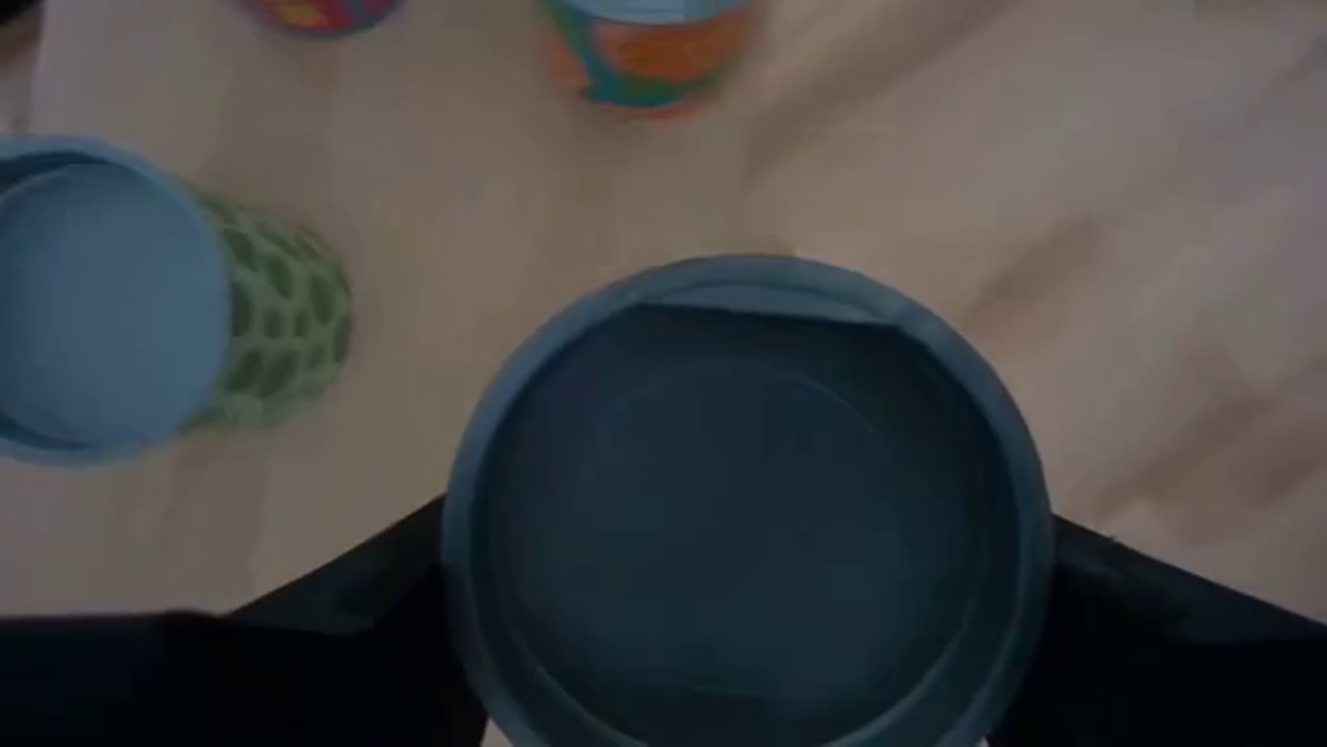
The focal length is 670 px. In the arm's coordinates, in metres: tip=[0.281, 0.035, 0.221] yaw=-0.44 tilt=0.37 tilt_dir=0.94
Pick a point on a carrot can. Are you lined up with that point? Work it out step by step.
Carrot can: at (647, 52)
Where the gripper would land: (730, 496)
Offset right in the picture ≈ -0.011 m
Offset up in the picture ≈ 0.091 m
Picture right, in the arm's axes = (cos(yaw), sin(yaw)) = (cos(-0.44), sin(-0.44)) = (0.905, -0.426)
Picture up, in the arm's axes = (-sin(yaw), cos(yaw)) = (0.426, 0.905)
Move = offset right × picture right + offset up × picture up = -0.011 × (0.905, -0.426) + 0.091 × (0.426, 0.905) = (0.029, 0.087) m
Target = tip + move = (0.281, 0.035) + (0.029, 0.087) = (0.310, 0.122) m
Distance to move = √(0.029² + 0.087²) = 0.092 m
Lined up (within 0.02 m)? 0.092 ≥ 0.02, so no
